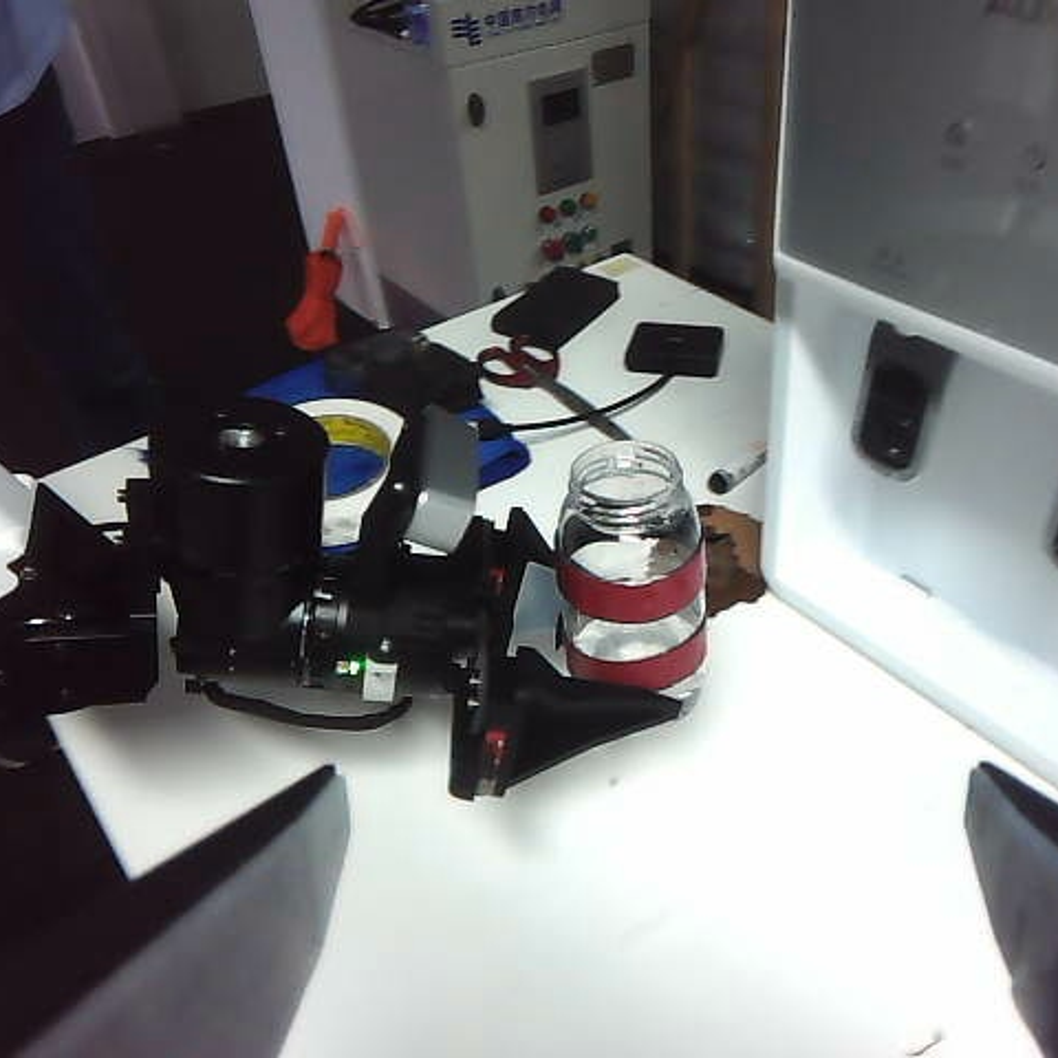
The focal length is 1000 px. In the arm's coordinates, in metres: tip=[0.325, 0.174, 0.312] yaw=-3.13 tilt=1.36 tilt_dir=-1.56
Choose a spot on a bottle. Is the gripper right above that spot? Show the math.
Bottle: at (631, 556)
Going straight down, the gripper lands: below the image
Offset right in the image ≈ 0.004 m
Offset up in the image ≈ 0.236 m
Image right, in the arm's axes = (cos(yaw), sin(yaw)) = (cos(-3.13), sin(-3.13)) = (-1.000, -0.012)
Image up, in the arm's axes = (-sin(yaw), cos(yaw)) = (0.012, -1.000)
Move = offset right × image right + offset up × image up = 0.004 × (-1.000, -0.012) + 0.236 × (0.012, -1.000) = (-0.001, -0.236) m
Target = tip + move = (0.325, 0.174) + (-0.001, -0.236) = (0.324, -0.062) m
Length of the move = √((-0.001)² + (-0.236)²) = 0.236 m
Lined up (within 0.02 m)? 0.236 ≥ 0.02, so no
